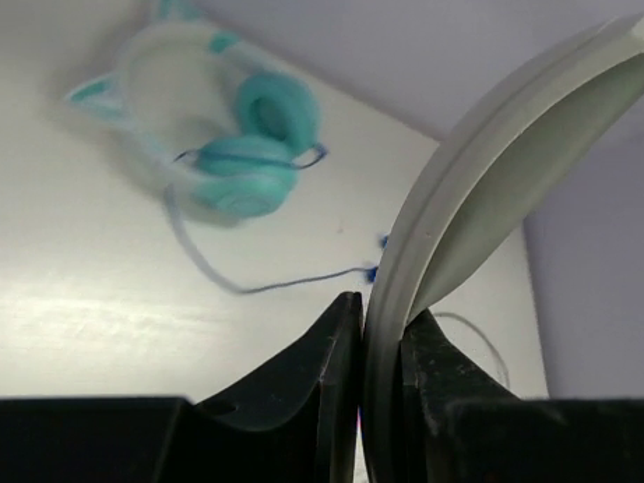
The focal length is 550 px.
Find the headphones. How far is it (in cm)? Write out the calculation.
Pixel: (240, 175)
Edge pixels: (126, 43), (295, 182)
Span in pixels = sqrt((295 - 126)**2 + (182 - 43)**2) = 219 px
True span ~ 18.2 cm
Depth = focal length * true span / span in pixels = 550 * 18.2 / 219 = 45.7 cm
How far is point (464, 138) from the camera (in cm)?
11.2
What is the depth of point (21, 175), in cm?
38.9
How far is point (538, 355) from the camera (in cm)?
90.9
